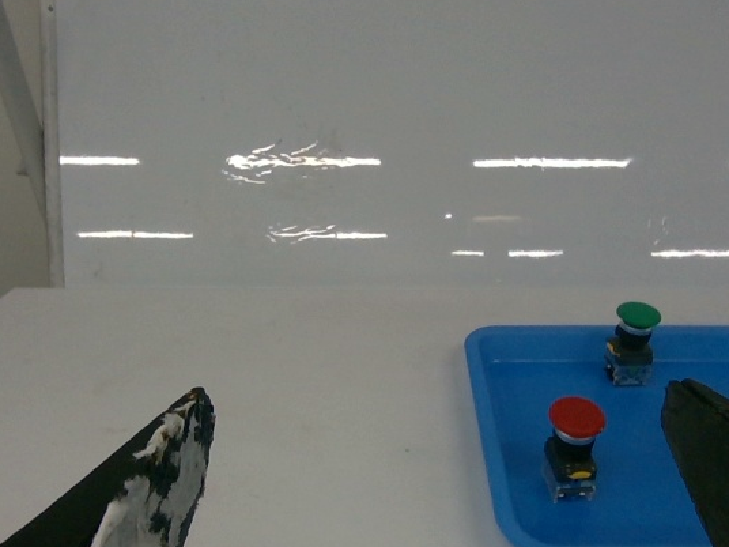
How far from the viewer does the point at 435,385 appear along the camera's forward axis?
0.518 m

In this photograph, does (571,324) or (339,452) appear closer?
(339,452)

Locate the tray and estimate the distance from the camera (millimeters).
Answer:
(520, 487), 403 millimeters

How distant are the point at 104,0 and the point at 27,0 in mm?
113

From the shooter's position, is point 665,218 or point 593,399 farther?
point 665,218

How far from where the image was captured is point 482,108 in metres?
0.674

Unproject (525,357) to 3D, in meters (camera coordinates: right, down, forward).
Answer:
(0.159, 0.083, 0.537)

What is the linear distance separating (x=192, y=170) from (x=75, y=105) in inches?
6.46

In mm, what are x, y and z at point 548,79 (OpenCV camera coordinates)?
(226, -239, 665)

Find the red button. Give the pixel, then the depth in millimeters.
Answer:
(574, 446), 363 millimeters

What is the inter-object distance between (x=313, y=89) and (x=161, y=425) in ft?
2.137

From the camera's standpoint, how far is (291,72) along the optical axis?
0.686 metres

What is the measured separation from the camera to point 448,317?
626 mm

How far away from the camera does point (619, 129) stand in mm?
668

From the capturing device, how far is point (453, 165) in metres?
0.685

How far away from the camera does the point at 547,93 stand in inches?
26.27

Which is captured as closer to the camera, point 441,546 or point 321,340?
point 441,546

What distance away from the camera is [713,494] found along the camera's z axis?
0.086 meters

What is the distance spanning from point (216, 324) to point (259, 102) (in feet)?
0.918

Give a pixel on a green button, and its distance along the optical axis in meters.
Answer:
(638, 339), 0.476 meters
